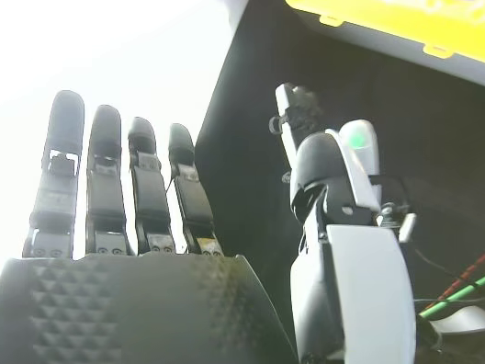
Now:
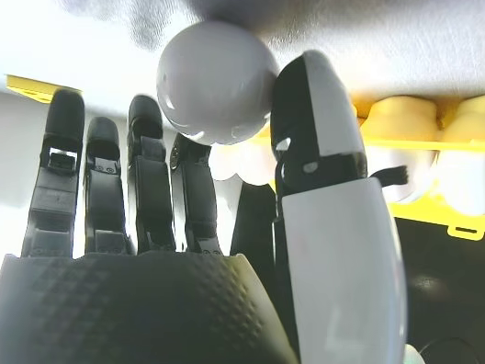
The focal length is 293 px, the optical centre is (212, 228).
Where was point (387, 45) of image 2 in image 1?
out of view
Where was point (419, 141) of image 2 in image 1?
out of view
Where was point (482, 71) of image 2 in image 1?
out of view
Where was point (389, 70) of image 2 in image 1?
out of view
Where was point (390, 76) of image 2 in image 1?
out of view
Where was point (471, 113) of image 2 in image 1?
out of view
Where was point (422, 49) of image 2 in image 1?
out of view
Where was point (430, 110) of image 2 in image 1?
out of view
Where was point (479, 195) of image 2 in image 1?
out of view
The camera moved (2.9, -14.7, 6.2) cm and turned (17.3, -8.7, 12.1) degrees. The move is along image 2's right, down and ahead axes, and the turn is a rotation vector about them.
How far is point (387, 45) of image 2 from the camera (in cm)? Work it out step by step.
In image 1: out of view, so can't triangulate
Depth by eye ≈ 10.1 cm
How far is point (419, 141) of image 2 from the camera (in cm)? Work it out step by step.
In image 1: out of view, so can't triangulate
Depth by eye ≈ 13.7 cm
